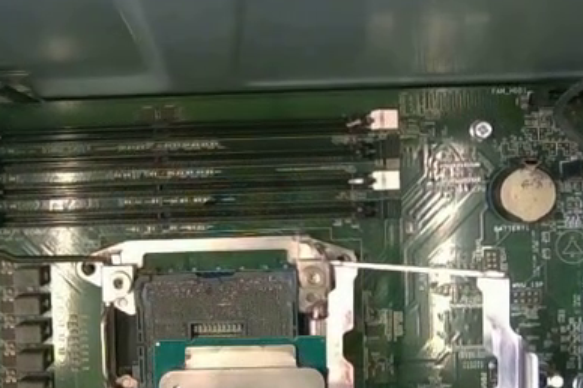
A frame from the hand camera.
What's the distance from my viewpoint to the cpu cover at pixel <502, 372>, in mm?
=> approx. 172 mm
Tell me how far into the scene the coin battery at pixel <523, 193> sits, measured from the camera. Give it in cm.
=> approx. 21.2 cm
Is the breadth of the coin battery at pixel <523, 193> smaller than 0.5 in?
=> no
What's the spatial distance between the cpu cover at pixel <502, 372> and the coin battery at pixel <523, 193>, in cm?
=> approx. 7.1 cm
